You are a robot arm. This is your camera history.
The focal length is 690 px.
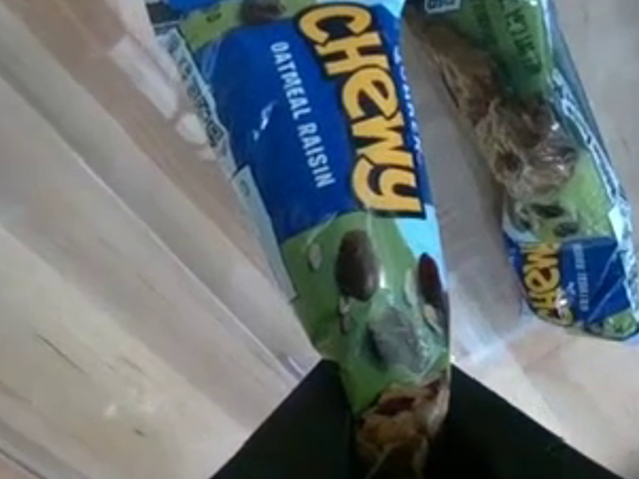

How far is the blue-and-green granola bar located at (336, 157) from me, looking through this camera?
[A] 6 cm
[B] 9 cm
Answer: B
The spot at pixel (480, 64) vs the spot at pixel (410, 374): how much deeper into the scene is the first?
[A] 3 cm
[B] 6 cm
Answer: B
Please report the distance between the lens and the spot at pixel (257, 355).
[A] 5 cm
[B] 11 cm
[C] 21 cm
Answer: C
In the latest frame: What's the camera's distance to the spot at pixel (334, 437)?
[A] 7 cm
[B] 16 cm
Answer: A
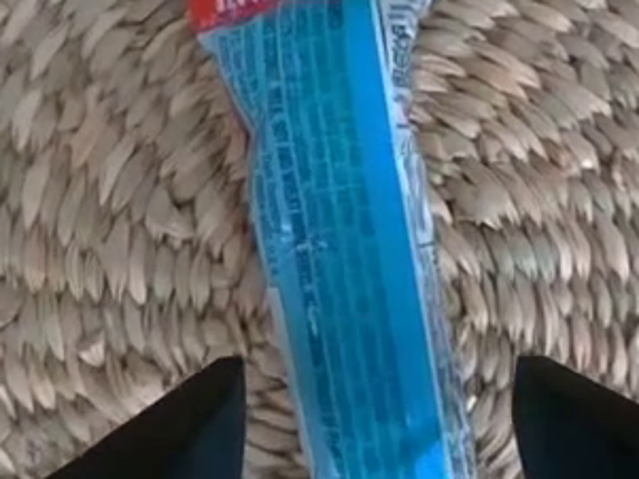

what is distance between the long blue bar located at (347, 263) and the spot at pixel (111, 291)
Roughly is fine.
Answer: 5 cm
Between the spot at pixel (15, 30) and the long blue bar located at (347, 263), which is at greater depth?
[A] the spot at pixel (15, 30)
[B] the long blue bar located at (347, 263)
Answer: A
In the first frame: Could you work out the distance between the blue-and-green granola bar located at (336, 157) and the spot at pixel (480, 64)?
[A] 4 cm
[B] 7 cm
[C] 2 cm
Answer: B
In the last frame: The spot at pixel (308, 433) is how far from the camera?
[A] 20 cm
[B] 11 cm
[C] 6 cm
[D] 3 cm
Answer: B
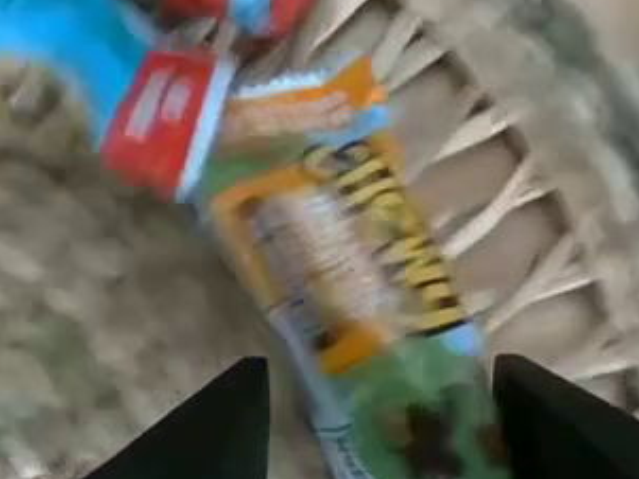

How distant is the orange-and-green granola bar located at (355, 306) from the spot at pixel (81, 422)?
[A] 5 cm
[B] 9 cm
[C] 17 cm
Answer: A
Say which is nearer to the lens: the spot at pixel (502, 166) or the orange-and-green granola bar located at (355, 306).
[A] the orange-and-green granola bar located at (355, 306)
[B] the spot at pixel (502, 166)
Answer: A
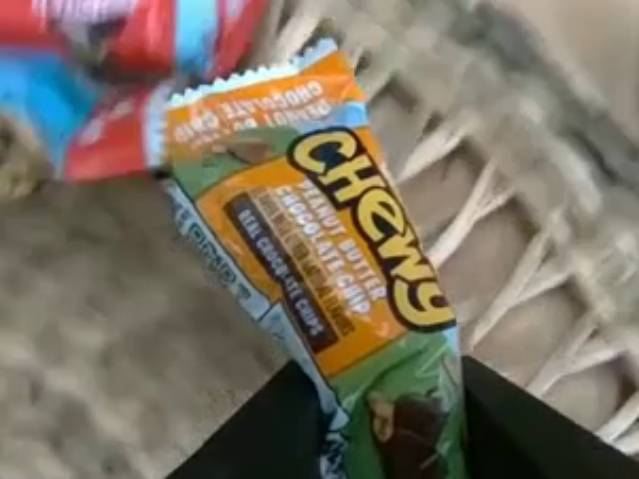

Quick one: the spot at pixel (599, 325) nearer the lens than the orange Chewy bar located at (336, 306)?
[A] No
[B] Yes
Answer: A
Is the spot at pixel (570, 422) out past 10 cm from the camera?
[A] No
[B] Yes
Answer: A
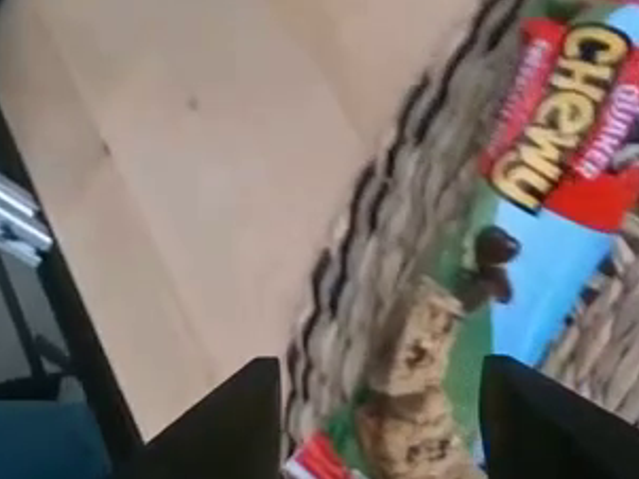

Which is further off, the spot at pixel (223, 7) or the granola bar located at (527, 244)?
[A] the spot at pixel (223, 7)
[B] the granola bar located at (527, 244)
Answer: A
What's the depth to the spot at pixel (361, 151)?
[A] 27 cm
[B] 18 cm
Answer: B
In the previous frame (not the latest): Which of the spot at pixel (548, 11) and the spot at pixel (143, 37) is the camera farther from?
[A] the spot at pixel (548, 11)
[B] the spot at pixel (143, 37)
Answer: A
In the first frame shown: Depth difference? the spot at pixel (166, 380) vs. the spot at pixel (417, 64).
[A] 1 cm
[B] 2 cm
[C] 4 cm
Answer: C
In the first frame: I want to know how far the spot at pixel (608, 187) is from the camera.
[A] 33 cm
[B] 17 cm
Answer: B
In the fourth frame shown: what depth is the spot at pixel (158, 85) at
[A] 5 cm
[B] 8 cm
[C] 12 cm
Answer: C
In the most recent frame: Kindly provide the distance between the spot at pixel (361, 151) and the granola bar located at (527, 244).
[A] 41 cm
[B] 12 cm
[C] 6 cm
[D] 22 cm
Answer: C
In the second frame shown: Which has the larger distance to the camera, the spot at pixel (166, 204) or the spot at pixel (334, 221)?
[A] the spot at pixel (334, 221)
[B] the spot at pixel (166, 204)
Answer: B
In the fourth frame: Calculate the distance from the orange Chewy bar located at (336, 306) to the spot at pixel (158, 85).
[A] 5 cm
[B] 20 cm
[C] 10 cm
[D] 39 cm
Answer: A
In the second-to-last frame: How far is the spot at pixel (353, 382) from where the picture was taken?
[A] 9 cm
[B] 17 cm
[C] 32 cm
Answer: A
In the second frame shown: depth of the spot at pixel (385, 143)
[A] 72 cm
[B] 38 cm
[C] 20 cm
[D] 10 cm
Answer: D
